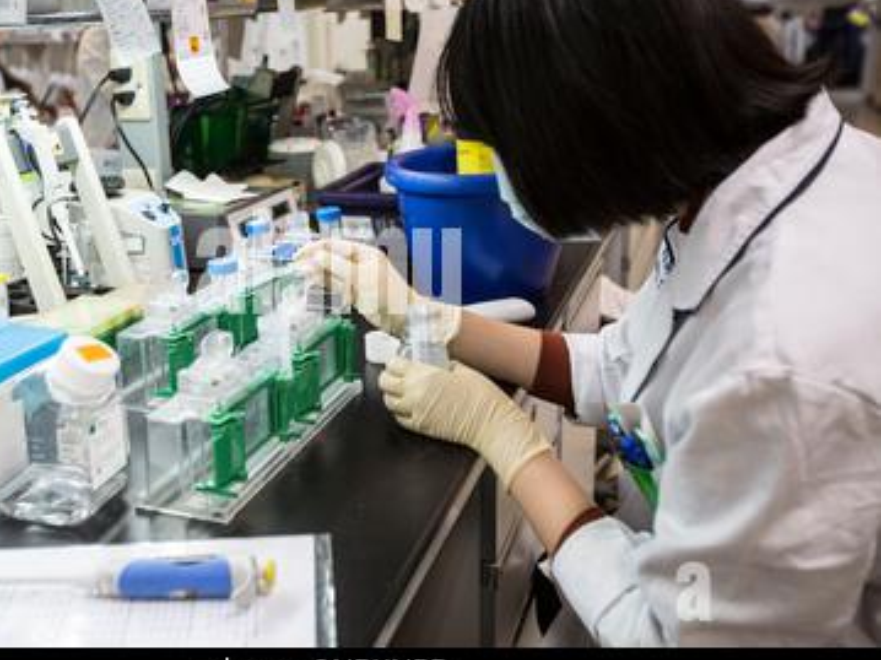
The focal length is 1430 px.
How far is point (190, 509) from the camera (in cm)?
124.9
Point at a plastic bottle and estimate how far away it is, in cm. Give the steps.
Position in the image: (57, 437)
Edges: (33, 521), (87, 339)
Span in the image = sqrt((87 - 33)^2 + (521 - 339)^2) = 190 px
Actual span ≈ 17.0 cm
Depth = focal length * actual span / span in the image = 1430 * 17.0 / 190 = 127.9 cm
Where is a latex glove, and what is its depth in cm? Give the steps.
Position in the image: (462, 413)
Edges: (384, 371), (543, 452)
Span in the image = sqrt((543 - 384)^2 + (452 - 371)^2) = 178 px
Actual span ≈ 17.3 cm
Depth = focal length * actual span / span in the image = 1430 * 17.3 / 178 = 139.0 cm
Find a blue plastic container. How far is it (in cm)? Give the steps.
Position in the image: (477, 224)
Edges: (391, 160), (538, 303)
Span in the image = sqrt((538 - 391)^2 + (303 - 160)^2) = 205 px
Actual span ≈ 24.7 cm
Depth = focal length * actual span / span in the image = 1430 * 24.7 / 205 = 172.3 cm
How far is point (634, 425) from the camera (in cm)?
132.8
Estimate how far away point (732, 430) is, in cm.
112.3
